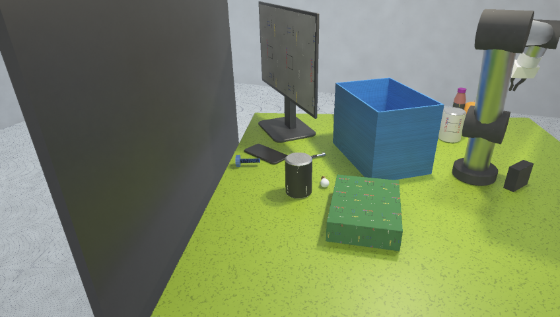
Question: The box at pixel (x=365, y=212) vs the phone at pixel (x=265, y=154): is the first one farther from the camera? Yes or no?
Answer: No.

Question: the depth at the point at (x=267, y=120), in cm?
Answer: About 154.1 cm.

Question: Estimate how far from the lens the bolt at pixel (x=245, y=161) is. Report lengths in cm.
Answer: About 119.8 cm.

